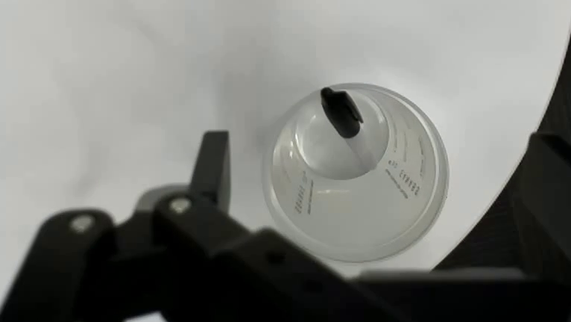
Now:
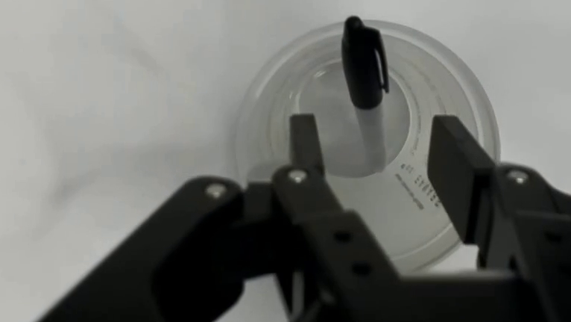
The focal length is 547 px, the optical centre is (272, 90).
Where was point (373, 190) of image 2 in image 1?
[367, 187]
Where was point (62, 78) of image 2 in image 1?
[109, 153]
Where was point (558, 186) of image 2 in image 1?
[512, 146]
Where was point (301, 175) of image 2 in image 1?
on the gripper
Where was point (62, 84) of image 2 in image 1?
[111, 157]
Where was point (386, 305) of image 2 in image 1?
on the gripper
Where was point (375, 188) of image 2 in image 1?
[369, 184]
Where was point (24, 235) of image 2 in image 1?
hidden
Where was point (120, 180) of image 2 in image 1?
hidden
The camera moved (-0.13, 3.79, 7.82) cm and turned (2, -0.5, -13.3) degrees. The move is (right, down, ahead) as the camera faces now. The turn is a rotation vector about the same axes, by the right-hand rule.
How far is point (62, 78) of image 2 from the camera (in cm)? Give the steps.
Match in image 1: (109, 153)
Lens distortion: small
Without the rotation = (109, 153) rotated by (-2, 0.5, 13.3) degrees = (101, 133)
Disparity in y = 133 - 78 = 55 px
Pixels from centre = 133 - 90 = 43 px
Depth = (focal length × move down - pixels from centre × move ahead) / disparity = (547 × 3.79 - 43 × 7.82) / 55 = (2073.13 - 336.26) / 55 = 1736.87 / 55 = 31.6 cm
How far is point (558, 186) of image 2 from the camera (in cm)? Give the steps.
Match in image 1: (512, 146)
Lens distortion: small
Without the rotation = (512, 146) rotated by (-2, 0.5, 13.3) degrees = (497, 220)
Disparity in x = 497 - 558 = -61 px
Pixels from centre = 497 - 272 = 225 px
Depth = (focal length × move right - pixels from centre × move ahead) / disparity = (547 × (-0.13) - 225 × 7.82) / (-61) = (-71.11 - 1759.5) / (-61) = -1830.61 / (-61) = 30.0 cm
